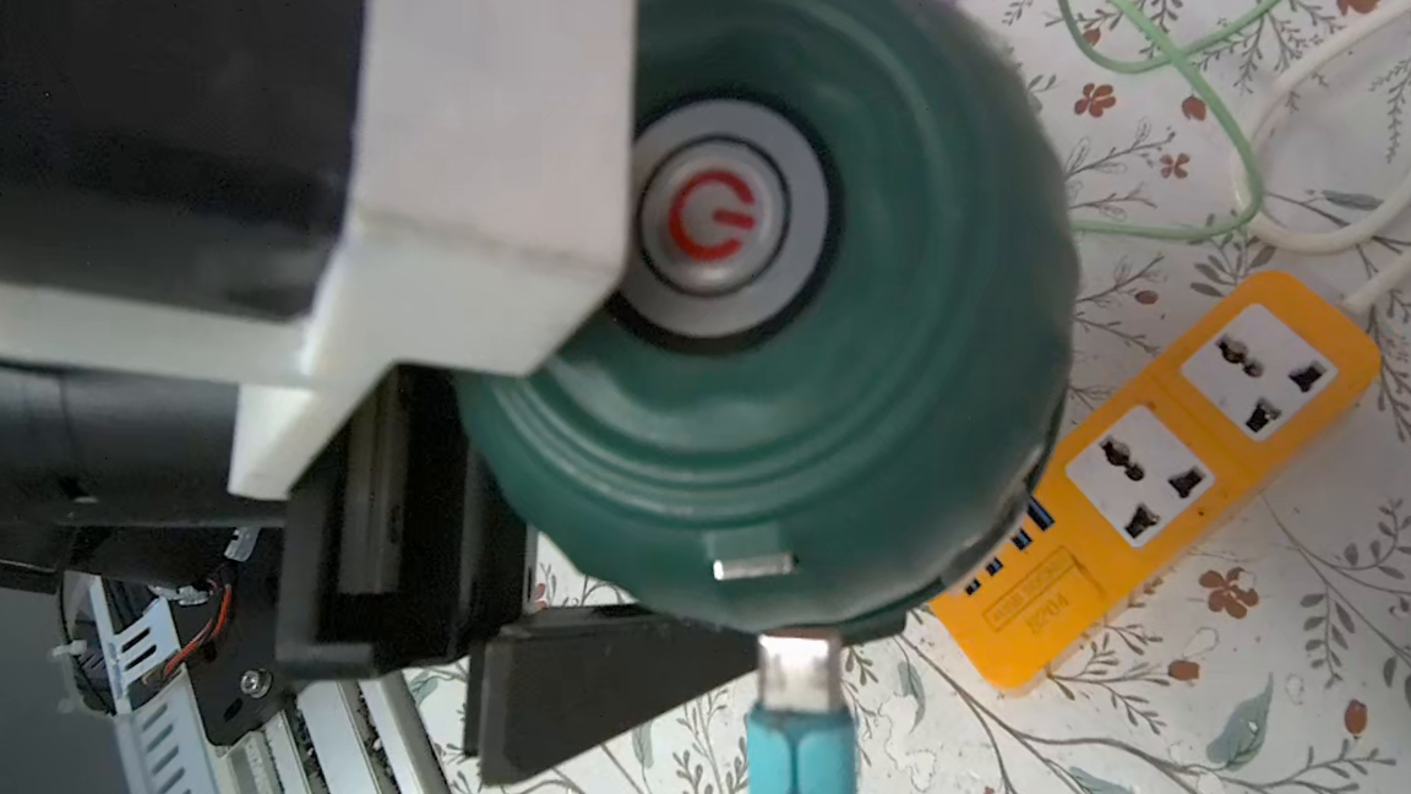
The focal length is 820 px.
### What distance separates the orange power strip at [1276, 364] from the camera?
26.7 cm.

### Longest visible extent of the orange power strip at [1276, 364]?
16.0 cm.

